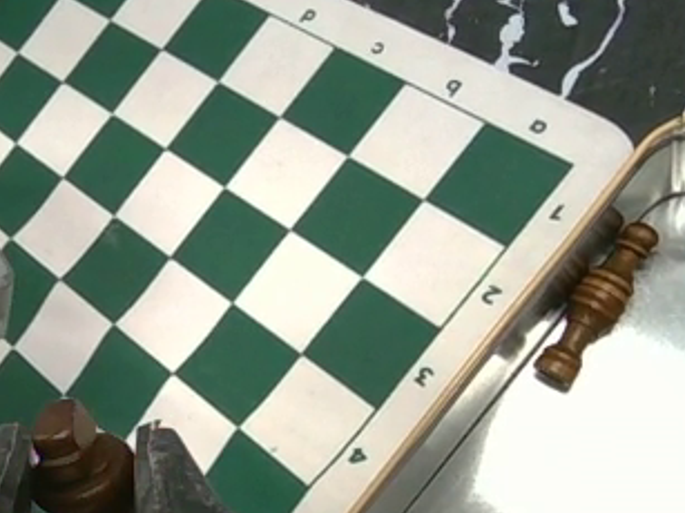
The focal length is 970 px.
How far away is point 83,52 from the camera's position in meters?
0.456

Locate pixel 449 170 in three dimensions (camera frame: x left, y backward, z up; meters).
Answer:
(-0.037, -0.381, 0.031)

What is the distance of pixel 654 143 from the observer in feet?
1.008

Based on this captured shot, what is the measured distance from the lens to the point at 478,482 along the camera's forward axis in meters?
0.334

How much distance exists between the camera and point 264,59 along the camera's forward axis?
42.5cm

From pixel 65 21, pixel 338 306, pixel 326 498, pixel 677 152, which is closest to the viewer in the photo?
pixel 677 152

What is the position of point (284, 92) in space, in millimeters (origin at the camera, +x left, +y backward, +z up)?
(26, -415, 68)

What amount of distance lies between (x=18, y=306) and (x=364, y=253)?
6.15 inches

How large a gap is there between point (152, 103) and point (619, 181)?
21.2cm

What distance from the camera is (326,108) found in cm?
40.6

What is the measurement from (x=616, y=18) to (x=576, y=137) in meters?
0.049

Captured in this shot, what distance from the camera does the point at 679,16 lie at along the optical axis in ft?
1.250

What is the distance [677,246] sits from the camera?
345mm

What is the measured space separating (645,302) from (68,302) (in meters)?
0.224

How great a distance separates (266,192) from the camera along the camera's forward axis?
40.0cm

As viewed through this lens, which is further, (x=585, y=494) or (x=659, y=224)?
(x=659, y=224)

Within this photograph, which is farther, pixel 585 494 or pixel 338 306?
pixel 338 306

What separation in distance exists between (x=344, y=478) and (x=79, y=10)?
0.872 feet

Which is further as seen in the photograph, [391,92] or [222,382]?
[391,92]

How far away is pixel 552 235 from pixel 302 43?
0.136 metres

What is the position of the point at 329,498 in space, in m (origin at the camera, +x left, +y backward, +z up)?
(0.006, -0.346, -0.086)

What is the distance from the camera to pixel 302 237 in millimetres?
388

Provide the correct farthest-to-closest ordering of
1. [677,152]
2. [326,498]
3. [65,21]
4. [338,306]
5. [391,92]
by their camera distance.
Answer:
[65,21], [391,92], [338,306], [326,498], [677,152]
